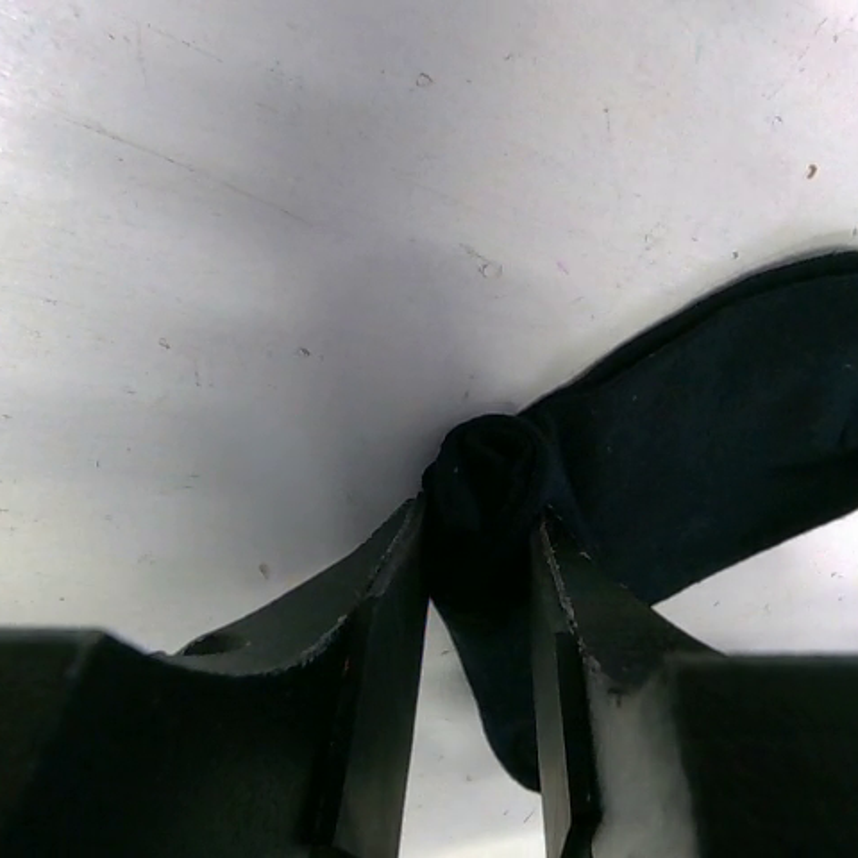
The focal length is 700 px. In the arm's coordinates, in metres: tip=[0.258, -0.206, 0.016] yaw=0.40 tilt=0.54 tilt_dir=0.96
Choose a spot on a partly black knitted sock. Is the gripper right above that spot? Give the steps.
Partly black knitted sock: at (773, 406)
Spot straight below the gripper: (479, 516)
Offset right in the picture ≈ 0.077 m
Offset up in the picture ≈ 0.008 m
Picture right, in the arm's axes = (cos(yaw), sin(yaw)) = (cos(0.40), sin(0.40)) = (0.921, 0.389)
Picture up, in the arm's axes = (-sin(yaw), cos(yaw)) = (-0.389, 0.921)
Move = offset right * picture right + offset up * picture up = 0.077 * (0.921, 0.389) + 0.008 * (-0.389, 0.921) = (0.068, 0.037) m
Target = tip + move = (0.258, -0.206) + (0.068, 0.037) = (0.326, -0.169) m
Distance to move = sqrt(0.068^2 + 0.037^2) = 0.077 m
Lined up (within 0.02 m)? 0.077 >= 0.02, so no
